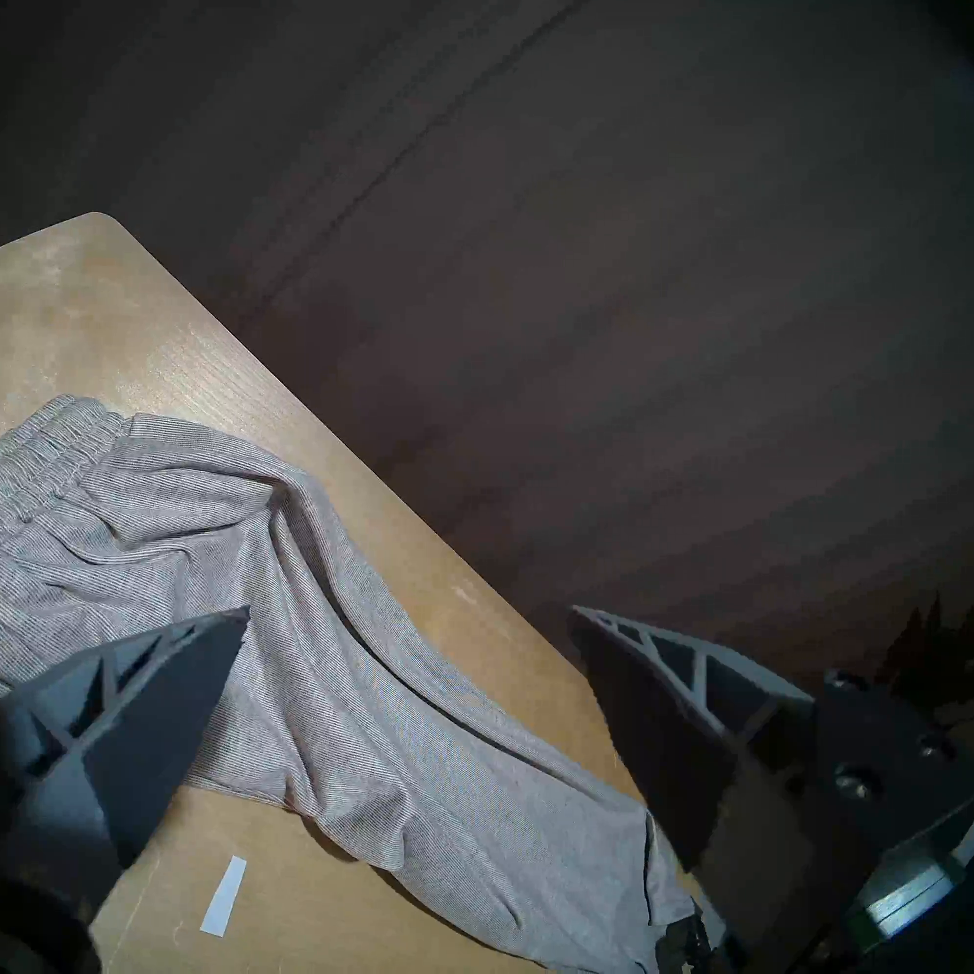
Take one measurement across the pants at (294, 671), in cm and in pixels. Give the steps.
Real size ≈ 17.3 cm
Edge pixels: (232, 794), (356, 550)
Size in the image = √((356 − 232)² + (794 − 550)²) = 274 px
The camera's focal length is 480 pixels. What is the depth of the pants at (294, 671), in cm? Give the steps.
Depth = focal length × real size ÷ size in the image = 480 × 17.3 ÷ 274 = 30.3 cm
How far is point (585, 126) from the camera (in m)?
0.643
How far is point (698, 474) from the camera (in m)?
0.967
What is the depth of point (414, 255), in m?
0.818
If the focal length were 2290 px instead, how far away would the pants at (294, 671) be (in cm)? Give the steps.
Depth = focal length × real size ÷ size in the image = 2290 × 17.3 ÷ 274 = 144.6 cm
